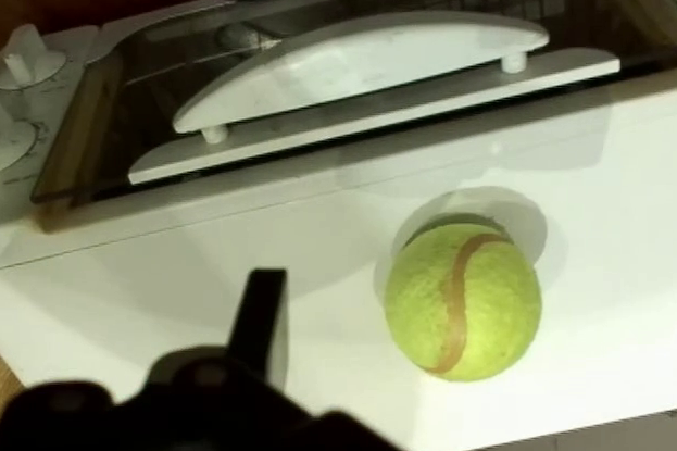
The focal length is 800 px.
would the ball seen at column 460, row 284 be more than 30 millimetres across yes
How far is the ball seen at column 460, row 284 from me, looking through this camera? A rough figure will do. ~0.31 metres
